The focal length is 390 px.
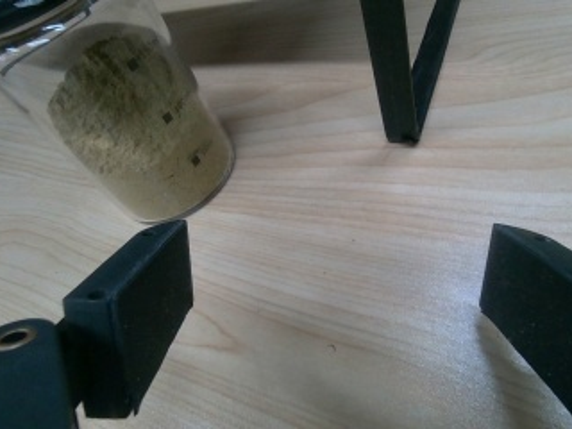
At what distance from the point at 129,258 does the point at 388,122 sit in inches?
3.68

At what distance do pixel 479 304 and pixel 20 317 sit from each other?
5.89 inches

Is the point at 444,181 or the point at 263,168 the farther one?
the point at 263,168

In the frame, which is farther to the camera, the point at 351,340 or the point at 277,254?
the point at 277,254

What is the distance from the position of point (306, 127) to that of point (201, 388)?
0.101 meters

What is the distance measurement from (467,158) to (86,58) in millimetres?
117

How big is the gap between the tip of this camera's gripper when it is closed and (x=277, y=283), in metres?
0.022

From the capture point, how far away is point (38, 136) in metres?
0.223

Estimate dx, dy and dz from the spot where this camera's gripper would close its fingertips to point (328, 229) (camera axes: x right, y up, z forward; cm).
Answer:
(0.0, 0.2, 1.2)

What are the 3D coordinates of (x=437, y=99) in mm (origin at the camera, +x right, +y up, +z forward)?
(57, 43, 144)

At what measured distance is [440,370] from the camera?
3.53 inches

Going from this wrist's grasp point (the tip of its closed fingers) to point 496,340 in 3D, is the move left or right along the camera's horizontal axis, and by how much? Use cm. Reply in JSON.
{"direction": "right", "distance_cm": 3.6}

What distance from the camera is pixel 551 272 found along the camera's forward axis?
0.066 meters

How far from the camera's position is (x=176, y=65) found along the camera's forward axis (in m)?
0.128

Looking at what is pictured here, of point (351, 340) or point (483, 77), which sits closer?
point (351, 340)

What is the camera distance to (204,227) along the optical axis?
140 mm

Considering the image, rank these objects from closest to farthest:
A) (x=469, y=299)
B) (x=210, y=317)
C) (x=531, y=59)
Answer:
(x=469, y=299)
(x=210, y=317)
(x=531, y=59)

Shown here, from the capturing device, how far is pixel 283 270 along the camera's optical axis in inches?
4.70

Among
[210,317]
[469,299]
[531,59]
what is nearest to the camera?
[469,299]

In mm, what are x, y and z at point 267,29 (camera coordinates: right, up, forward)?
(-10, 104, 218)

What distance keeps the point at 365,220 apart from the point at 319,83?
0.261 ft

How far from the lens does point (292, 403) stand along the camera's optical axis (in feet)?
0.313

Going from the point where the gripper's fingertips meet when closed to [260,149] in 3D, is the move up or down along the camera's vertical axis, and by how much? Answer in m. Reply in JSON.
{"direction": "up", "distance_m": 0.033}

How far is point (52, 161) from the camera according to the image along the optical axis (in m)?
0.201

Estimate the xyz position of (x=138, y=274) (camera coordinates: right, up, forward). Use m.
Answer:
(-0.024, -0.010, 0.065)

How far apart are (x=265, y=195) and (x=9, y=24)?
0.274 ft

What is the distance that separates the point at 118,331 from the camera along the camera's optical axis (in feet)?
0.193
